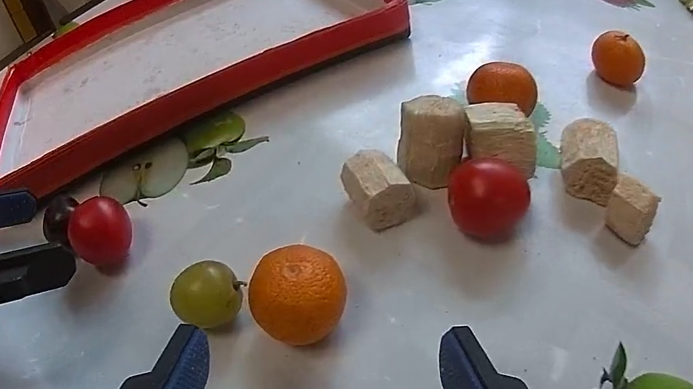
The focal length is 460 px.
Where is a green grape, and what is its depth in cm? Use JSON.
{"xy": [205, 295], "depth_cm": 16.1}
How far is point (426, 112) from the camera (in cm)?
18.3
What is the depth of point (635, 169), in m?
0.187
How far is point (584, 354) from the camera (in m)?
0.139
